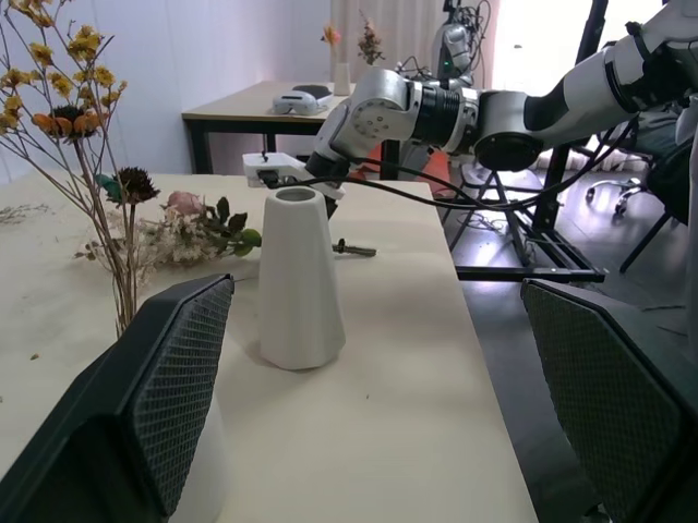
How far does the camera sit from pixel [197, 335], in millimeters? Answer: 80 millimeters
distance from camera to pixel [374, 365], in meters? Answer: 0.375 meters
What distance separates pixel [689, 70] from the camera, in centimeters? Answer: 32.1 centimeters
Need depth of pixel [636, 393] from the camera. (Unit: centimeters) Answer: 6.5 centimeters
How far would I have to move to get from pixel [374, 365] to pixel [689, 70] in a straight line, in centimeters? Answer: 33.7 centimeters
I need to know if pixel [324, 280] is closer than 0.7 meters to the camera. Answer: Yes
